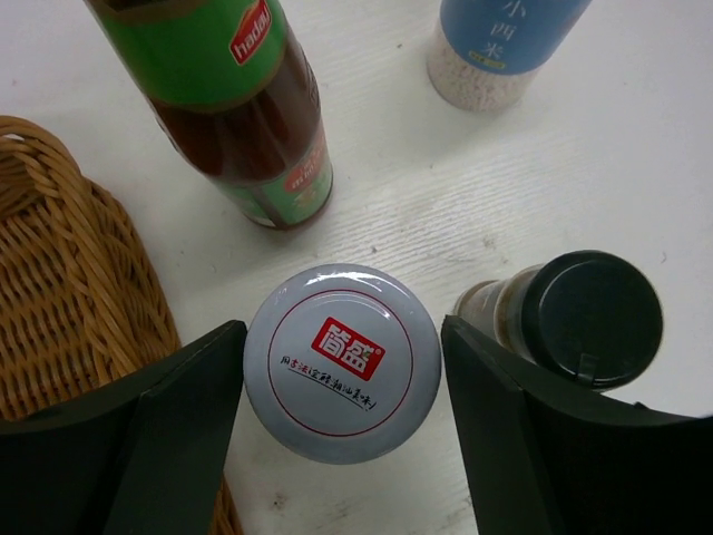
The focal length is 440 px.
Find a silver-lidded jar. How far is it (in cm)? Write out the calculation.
Position in the image: (341, 362)
Opposite edges: (342, 264), (342, 463)
Span in the image = 463 - 264 = 199 px
Physical span: about 6.0 cm
Depth = focal length * physical span / span in the image = 440 * 6.0 / 199 = 13.3 cm
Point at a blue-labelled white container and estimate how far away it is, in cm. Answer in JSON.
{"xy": [501, 45], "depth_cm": 18.2}
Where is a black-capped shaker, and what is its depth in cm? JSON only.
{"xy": [579, 318], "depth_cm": 12.4}
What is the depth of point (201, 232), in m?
0.23
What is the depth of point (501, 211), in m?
0.23
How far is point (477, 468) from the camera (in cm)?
10.6
